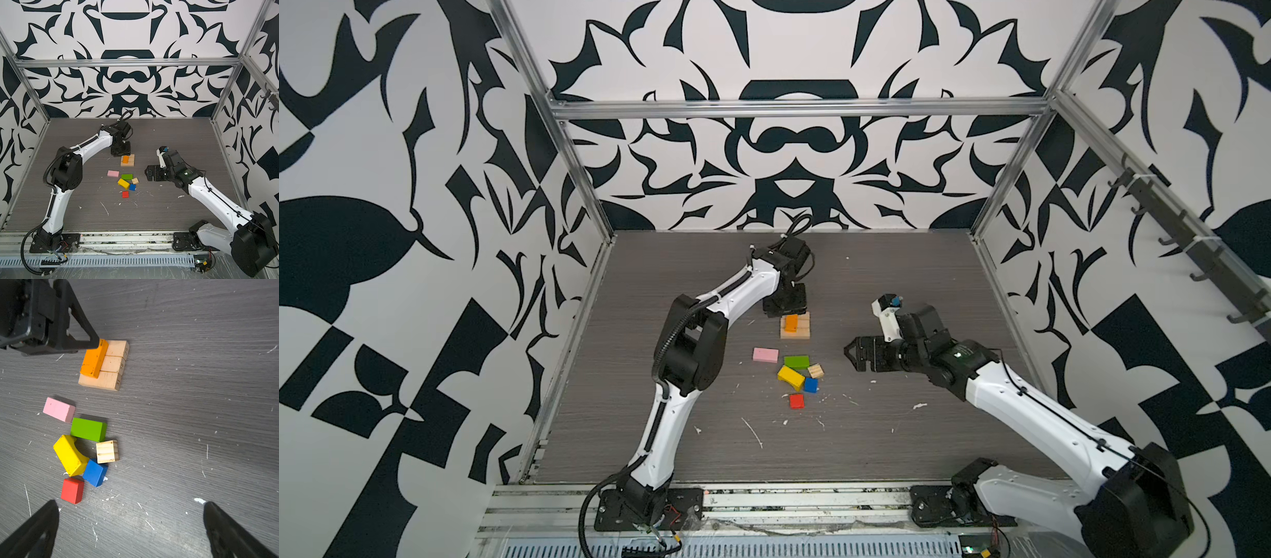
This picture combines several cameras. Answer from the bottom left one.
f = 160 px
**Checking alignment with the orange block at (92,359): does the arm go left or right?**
The side of the gripper that the orange block at (92,359) is on is the left.

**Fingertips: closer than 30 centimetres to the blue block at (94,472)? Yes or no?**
Yes.

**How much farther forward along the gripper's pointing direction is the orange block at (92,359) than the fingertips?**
For the fingertips to be even with the orange block at (92,359), the arm must advance 20.1 centimetres.

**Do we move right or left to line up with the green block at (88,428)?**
The green block at (88,428) is positioned to the gripper's left.

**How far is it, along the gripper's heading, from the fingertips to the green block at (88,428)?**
Only counting the approach direction, the green block at (88,428) is forward of the fingertip plane by 15.6 centimetres.

